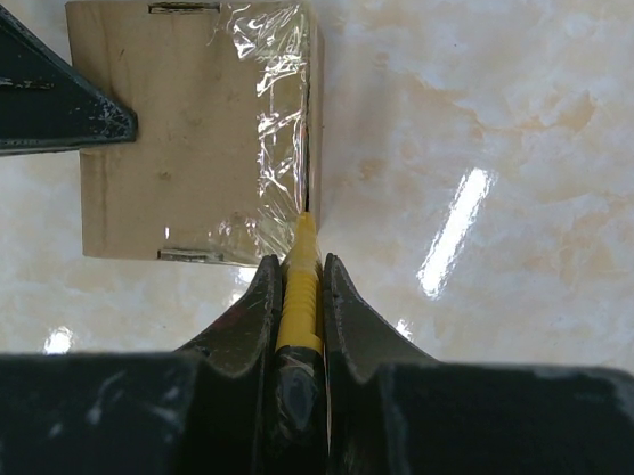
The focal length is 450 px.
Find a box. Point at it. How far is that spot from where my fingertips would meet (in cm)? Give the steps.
Where the fingertips would meet: pixel (308, 266), depth ≈ 14.9 cm
Box: pixel (219, 79), depth ≈ 18.5 cm
Ahead = object depth - fingertip depth = 18.5 - 14.9 = 3.6 cm
Right of the fingertips ≈ -3.8 cm
Down from the fingertips ≈ -7.3 cm
Straight-line distance = sqrt(ahead^2 + right^2 + down^2) = sqrt(3.6^2 + (-3.8)^2 + (-7.3)^2) = 9.0 cm
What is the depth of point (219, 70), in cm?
18.4
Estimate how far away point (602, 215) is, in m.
0.244
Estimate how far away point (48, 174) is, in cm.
26.0
